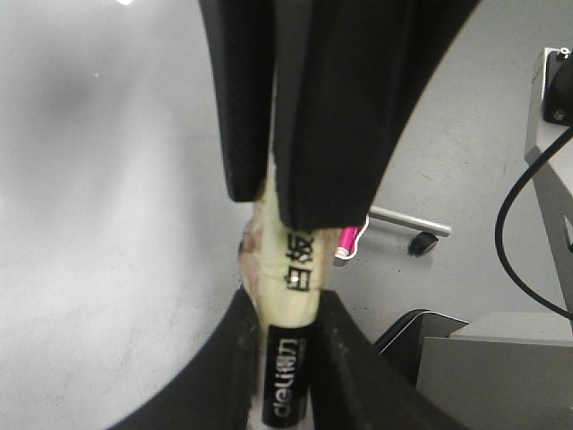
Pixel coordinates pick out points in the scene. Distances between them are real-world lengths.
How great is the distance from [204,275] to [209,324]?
0.93 inches

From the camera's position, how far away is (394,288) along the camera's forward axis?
104.2 cm

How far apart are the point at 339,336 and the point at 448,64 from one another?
4.640 ft

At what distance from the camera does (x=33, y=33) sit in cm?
30.1

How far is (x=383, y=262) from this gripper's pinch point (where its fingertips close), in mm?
990

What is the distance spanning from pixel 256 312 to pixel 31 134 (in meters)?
0.223

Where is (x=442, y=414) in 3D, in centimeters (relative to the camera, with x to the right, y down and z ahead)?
(2.3, 3.1, 6.4)

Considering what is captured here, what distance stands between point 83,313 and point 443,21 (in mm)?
189

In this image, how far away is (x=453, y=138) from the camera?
122.1 centimetres

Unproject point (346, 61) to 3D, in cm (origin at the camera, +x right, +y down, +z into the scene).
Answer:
(1.1, -2.4, 7.8)

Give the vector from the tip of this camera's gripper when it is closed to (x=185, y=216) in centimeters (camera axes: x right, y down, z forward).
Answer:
(-5.1, -2.3, 10.9)

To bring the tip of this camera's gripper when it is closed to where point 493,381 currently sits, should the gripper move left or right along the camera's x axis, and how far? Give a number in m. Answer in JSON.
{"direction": "right", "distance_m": 0.264}

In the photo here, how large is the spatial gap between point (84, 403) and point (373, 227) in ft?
3.201

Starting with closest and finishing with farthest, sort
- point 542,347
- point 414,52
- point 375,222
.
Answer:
point 414,52, point 542,347, point 375,222

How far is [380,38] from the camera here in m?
0.080

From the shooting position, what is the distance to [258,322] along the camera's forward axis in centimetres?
9.7

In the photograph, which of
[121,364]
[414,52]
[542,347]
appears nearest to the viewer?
[414,52]

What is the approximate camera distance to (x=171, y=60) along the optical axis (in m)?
0.289

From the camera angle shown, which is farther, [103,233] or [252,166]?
[103,233]

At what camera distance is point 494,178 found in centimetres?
116.3

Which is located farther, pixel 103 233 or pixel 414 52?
pixel 103 233

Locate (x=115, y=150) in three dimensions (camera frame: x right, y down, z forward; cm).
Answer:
(-9.8, -2.6, 25.3)

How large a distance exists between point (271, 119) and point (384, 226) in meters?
1.047

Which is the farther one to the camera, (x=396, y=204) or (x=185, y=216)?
(x=396, y=204)

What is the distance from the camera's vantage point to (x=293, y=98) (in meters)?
0.079

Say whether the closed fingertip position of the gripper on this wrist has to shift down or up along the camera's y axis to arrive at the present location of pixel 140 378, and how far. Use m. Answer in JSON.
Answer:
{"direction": "down", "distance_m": 0.042}

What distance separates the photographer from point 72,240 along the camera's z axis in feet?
0.729
